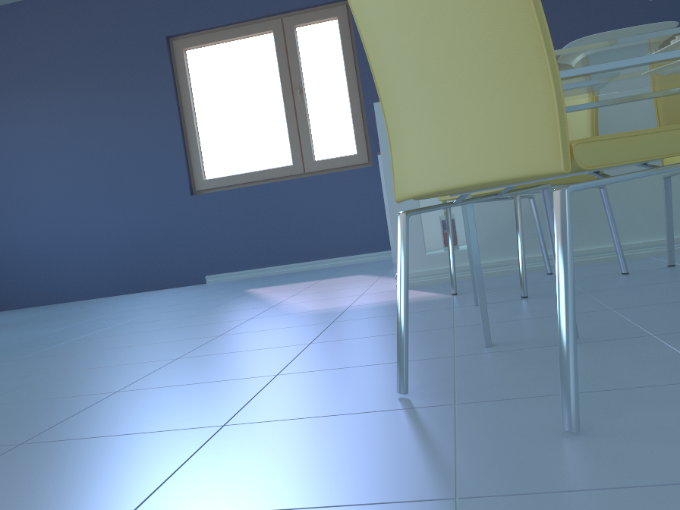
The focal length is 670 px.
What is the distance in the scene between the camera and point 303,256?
5222 millimetres

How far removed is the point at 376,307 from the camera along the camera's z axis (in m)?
2.38

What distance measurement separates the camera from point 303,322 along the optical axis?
2.26 m

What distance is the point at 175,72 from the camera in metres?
5.36

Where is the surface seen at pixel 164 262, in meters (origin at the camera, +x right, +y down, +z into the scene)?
(-1.42, 0.06, 5.42)

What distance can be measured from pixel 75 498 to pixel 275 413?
1.22 feet

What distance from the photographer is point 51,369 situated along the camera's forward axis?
6.68 ft

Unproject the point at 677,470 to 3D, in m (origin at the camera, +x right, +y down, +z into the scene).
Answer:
(0.35, 0.23, 0.71)

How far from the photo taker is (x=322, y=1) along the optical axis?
16.6 feet

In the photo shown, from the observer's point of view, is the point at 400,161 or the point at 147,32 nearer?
the point at 400,161

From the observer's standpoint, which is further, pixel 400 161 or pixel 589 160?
pixel 400 161

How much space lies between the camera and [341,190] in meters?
5.14

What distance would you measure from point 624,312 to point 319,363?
746 mm

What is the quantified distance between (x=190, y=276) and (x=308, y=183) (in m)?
1.22

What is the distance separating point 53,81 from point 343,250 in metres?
2.76

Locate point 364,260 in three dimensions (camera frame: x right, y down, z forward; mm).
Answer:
(187, 44, 5137)

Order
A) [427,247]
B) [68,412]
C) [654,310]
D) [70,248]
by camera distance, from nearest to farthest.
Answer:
1. [68,412]
2. [654,310]
3. [427,247]
4. [70,248]

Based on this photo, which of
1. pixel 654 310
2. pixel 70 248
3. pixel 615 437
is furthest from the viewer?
pixel 70 248

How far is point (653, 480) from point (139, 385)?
46.9 inches

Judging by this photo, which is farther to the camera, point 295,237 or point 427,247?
point 295,237

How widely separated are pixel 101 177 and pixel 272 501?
16.8ft

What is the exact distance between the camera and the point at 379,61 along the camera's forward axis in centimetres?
111

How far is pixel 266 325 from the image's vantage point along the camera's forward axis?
232 centimetres
